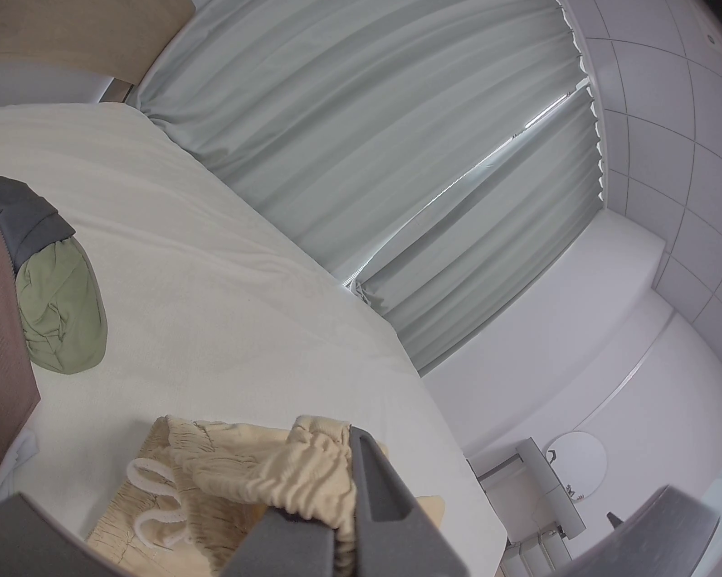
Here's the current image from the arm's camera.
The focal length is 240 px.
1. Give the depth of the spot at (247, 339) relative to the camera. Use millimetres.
367
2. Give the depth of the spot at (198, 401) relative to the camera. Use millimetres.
213
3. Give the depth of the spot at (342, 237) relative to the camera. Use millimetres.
1249
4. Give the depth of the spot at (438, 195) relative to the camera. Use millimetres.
1271
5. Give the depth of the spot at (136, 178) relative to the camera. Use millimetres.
361
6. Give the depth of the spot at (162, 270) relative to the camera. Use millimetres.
295
